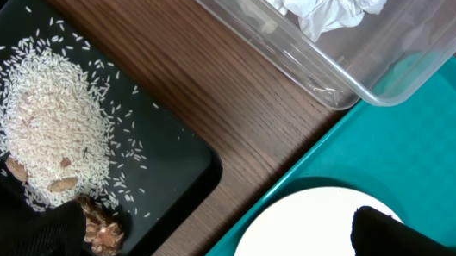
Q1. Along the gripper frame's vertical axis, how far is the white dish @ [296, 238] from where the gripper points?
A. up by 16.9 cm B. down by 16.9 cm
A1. B.

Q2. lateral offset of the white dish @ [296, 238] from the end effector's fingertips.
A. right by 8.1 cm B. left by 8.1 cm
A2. A.

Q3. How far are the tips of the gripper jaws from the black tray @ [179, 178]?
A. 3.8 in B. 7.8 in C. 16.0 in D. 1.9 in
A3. B.

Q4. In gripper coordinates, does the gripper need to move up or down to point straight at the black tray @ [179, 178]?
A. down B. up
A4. A.

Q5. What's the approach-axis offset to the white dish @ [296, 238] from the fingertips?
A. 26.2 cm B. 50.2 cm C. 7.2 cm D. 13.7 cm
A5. D.

